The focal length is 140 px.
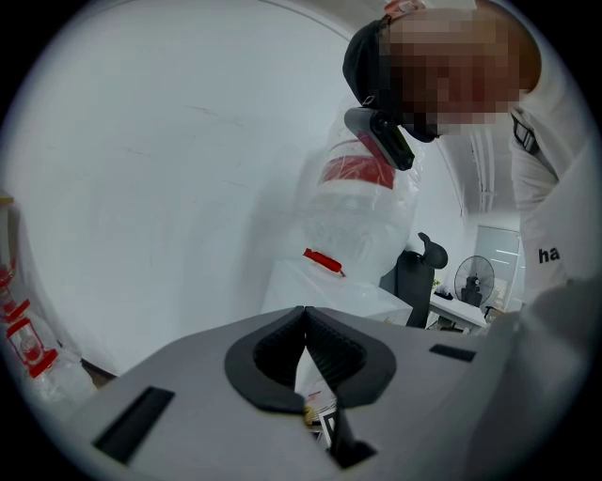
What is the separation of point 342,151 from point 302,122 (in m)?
0.236

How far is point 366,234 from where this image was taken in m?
0.234

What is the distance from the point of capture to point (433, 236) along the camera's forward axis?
0.945 m

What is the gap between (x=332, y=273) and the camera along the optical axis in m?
0.279

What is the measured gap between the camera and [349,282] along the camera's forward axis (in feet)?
0.900

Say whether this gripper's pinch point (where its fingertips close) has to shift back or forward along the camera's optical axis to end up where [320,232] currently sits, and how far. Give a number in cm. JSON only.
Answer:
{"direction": "forward", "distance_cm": 15.4}

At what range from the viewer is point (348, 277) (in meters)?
0.271

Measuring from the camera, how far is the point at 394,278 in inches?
24.05

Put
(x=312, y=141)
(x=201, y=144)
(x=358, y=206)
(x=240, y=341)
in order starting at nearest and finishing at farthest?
(x=240, y=341), (x=358, y=206), (x=201, y=144), (x=312, y=141)

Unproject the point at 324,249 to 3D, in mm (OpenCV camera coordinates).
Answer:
(42, 21, 263)

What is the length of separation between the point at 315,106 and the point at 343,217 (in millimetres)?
444

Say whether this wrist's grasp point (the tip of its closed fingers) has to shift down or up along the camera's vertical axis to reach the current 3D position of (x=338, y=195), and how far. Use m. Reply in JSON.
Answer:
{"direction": "up", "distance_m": 0.131}

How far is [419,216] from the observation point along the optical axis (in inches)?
30.24

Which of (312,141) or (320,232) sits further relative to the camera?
(312,141)

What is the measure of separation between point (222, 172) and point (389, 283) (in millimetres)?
809

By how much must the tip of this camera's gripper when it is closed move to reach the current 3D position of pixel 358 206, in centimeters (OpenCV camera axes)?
(8.9, -10.8, 12.1)

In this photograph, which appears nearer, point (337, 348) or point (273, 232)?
point (337, 348)

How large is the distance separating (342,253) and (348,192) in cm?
11.1

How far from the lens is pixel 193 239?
0.999 feet

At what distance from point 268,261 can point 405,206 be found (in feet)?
1.186

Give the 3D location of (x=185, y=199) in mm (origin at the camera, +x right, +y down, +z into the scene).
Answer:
(-287, -95, 285)

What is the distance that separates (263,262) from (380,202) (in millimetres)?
323

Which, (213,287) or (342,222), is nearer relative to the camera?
(342,222)

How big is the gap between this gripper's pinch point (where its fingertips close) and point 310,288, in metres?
0.143

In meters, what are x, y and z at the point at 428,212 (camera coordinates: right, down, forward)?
(0.943, -0.190, 0.847)

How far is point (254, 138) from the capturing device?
1.082 ft

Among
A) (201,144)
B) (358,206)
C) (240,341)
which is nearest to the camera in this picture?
(240,341)
